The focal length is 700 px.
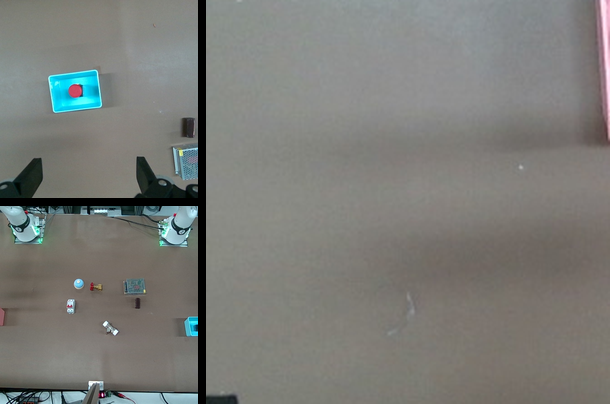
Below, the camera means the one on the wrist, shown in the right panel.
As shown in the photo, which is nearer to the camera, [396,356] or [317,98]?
[317,98]

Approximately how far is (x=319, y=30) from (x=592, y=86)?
203mm

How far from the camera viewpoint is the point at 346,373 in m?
0.581

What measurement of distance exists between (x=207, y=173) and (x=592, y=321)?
1.044 feet

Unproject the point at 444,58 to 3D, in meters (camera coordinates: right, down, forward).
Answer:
(0.027, -0.105, 0.509)

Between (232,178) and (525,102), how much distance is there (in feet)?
0.749

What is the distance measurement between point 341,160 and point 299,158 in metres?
0.031

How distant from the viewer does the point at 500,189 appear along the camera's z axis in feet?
1.731

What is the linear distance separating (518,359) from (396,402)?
0.105 m

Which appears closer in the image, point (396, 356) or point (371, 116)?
point (371, 116)

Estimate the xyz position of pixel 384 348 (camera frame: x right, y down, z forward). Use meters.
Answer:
(-0.017, 0.116, 0.571)

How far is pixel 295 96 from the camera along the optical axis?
52.9cm

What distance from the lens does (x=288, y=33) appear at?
0.517 meters

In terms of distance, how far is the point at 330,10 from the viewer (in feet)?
1.671

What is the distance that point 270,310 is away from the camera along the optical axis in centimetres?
57.4

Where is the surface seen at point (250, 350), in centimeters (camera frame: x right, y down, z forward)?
(-12.3, 11.8, 58.5)

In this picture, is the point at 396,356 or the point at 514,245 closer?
the point at 514,245

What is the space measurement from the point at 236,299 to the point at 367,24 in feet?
0.784

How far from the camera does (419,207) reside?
53.9cm

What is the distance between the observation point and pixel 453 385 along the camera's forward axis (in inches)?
22.56

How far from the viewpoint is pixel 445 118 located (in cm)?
51.9
